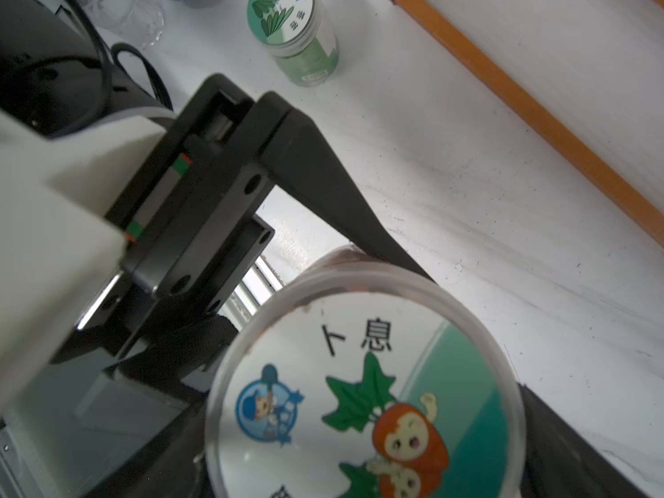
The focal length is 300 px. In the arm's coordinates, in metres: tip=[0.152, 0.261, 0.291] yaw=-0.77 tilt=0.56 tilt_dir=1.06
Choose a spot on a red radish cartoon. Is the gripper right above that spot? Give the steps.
Red radish cartoon: at (370, 396)
Going straight down, the gripper lands at: (371, 403)
Gap right in the image ≈ 0.004 m
Gap up in the image ≈ 0.013 m
Image right, in the arm's axes = (cos(yaw), sin(yaw)) = (cos(-0.77), sin(-0.77)) = (0.718, -0.696)
Image up, in the arm's axes = (-sin(yaw), cos(yaw)) = (0.696, 0.718)
Move = gap right · image right + gap up · image up = 0.004 · (0.718, -0.696) + 0.013 · (0.696, 0.718) = (0.012, 0.007) m
Goal = tip + move = (0.152, 0.261) + (0.012, 0.007) = (0.164, 0.268) m
Distance to move = √(0.012² + 0.007²) = 0.014 m
Lined up (within 0.02 m)? 0.014 < 0.02, so yes
